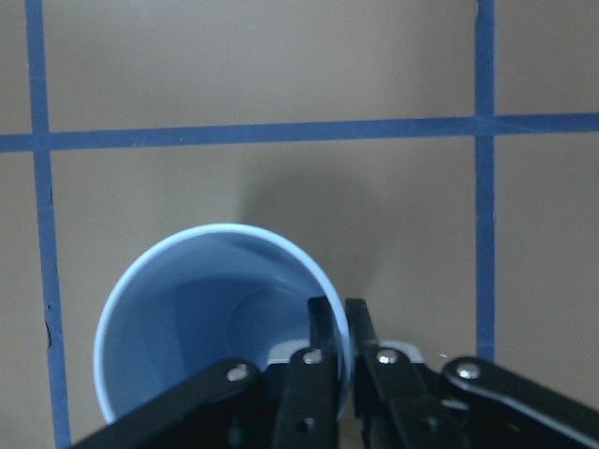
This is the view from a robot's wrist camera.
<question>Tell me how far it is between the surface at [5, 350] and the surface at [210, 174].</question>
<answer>around 15.6 cm</answer>
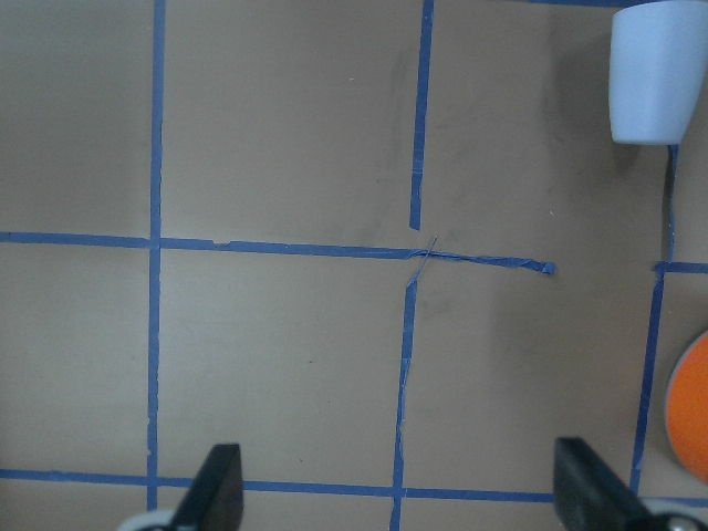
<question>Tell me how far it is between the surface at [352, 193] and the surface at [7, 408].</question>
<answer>around 40.5 cm</answer>
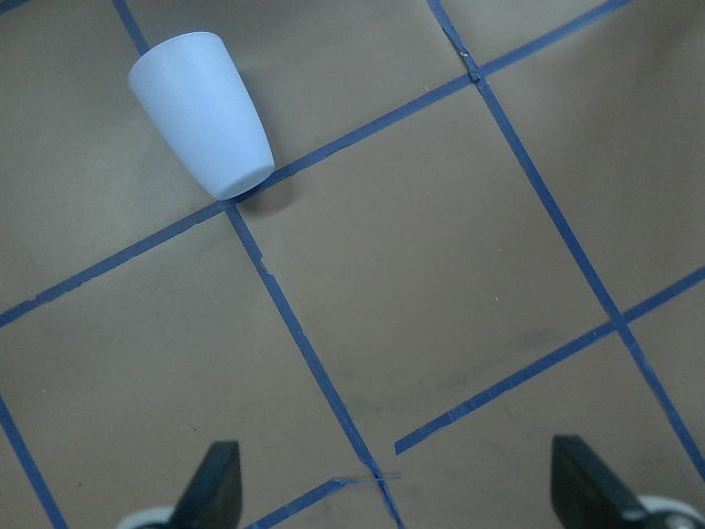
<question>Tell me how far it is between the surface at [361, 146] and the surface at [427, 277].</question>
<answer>around 12.4 cm</answer>
